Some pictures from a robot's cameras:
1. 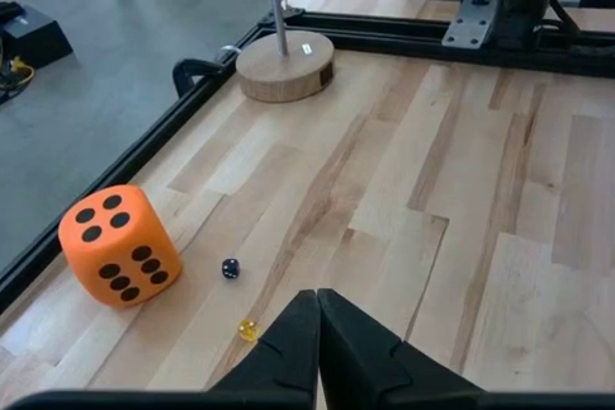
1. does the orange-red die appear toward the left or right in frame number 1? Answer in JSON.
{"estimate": "left"}
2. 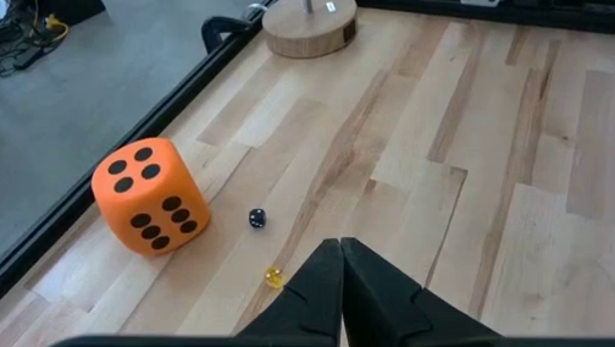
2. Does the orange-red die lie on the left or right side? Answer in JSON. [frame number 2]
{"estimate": "left"}
